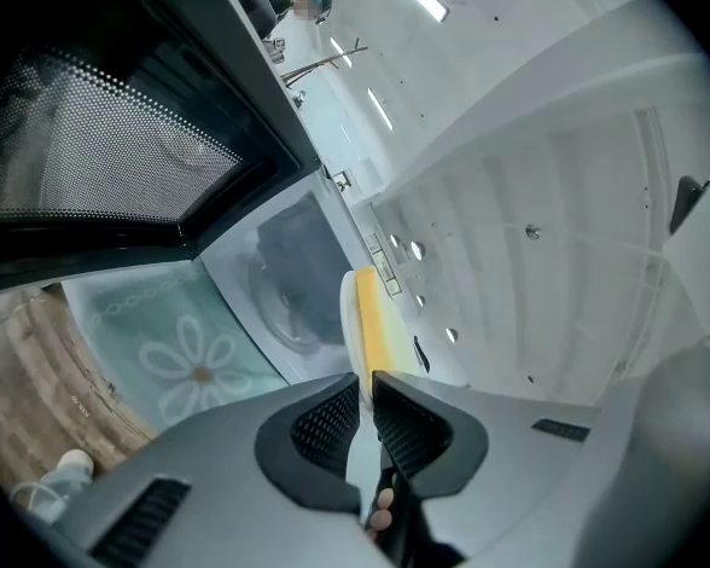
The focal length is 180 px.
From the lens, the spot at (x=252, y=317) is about 10.4in away.
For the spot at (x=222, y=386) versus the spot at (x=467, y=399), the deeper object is the spot at (x=222, y=386).
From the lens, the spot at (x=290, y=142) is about 5.0in away.
